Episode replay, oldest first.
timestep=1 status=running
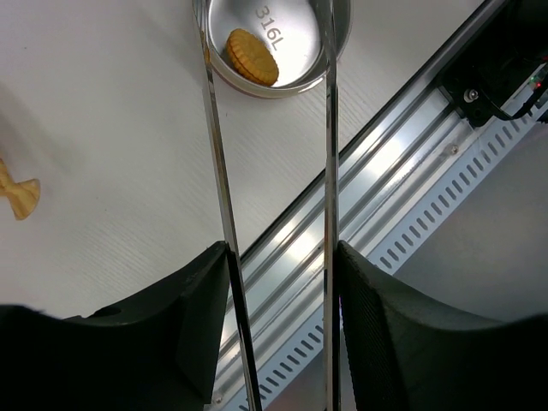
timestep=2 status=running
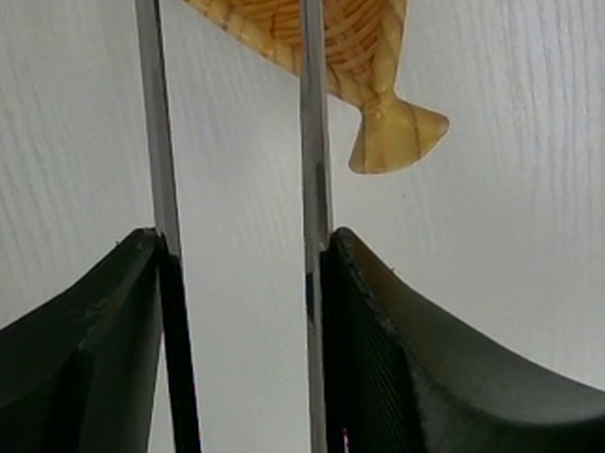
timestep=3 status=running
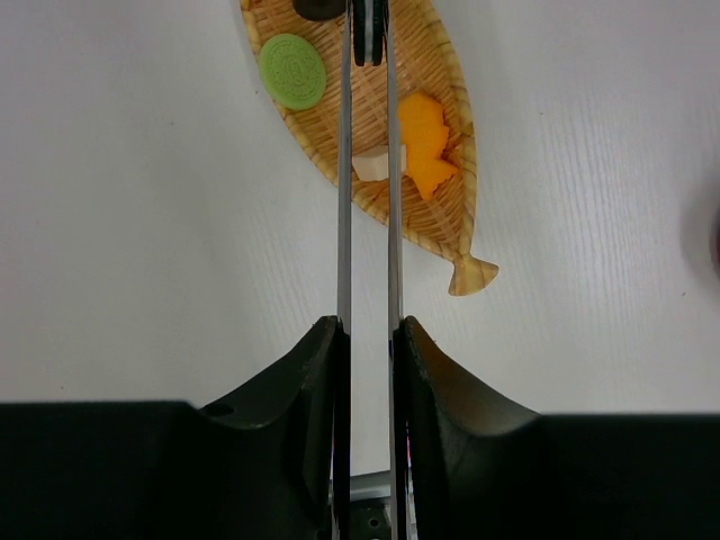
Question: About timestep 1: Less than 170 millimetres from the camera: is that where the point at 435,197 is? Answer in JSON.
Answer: {"estimate": false}

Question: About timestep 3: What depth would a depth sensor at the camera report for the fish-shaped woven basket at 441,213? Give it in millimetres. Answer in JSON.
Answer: {"estimate_mm": 275}

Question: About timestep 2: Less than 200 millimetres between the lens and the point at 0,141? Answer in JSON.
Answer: {"estimate": false}

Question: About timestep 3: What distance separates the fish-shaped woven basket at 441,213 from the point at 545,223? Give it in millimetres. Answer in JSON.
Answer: {"estimate_mm": 78}

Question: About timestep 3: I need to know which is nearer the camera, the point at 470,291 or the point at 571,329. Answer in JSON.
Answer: {"estimate": "point at 470,291"}

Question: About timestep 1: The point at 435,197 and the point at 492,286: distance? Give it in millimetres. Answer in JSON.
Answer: {"estimate_mm": 141}

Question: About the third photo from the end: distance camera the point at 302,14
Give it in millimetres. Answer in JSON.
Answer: {"estimate_mm": 276}

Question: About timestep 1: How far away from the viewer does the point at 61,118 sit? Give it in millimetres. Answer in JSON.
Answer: {"estimate_mm": 266}

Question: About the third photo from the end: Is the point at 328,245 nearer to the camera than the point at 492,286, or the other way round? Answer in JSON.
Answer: {"estimate": "point at 328,245"}

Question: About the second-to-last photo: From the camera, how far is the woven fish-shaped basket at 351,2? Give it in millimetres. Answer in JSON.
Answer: {"estimate_mm": 224}

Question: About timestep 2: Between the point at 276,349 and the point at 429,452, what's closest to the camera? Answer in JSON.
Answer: {"estimate": "point at 429,452"}

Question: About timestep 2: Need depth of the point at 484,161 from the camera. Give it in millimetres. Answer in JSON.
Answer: {"estimate_mm": 284}

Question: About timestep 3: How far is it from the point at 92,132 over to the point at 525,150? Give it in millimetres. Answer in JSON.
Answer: {"estimate_mm": 307}

